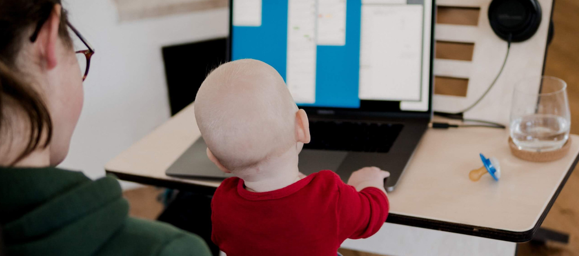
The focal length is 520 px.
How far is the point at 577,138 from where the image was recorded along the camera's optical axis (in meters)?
1.05

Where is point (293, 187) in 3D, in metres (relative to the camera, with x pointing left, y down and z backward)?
(-0.01, 0.09, -0.77)

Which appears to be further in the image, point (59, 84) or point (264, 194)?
point (264, 194)

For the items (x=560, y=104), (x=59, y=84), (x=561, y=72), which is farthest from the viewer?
(x=561, y=72)

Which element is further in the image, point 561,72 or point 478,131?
point 561,72

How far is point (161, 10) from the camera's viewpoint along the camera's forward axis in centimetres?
188

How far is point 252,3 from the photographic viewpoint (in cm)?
120

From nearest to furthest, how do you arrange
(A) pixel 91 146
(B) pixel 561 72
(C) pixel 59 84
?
(C) pixel 59 84, (A) pixel 91 146, (B) pixel 561 72

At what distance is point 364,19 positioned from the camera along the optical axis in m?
1.13

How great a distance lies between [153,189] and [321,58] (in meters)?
1.32

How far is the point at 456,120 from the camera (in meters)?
1.20

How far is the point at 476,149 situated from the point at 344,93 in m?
0.30

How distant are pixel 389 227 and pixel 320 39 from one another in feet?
1.55

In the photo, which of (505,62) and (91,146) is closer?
(505,62)

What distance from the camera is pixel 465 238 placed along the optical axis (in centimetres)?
110

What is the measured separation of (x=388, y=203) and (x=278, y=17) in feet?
1.76

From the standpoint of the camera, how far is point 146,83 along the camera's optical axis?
1955 millimetres

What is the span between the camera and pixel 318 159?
1.03 meters

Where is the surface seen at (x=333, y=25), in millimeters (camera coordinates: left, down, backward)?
(-95, -224, -1144)

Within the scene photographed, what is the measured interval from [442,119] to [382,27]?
0.87ft

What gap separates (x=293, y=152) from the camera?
788 millimetres

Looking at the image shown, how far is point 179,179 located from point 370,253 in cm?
95

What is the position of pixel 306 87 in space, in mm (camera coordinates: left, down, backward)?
(-39, -91, -1181)
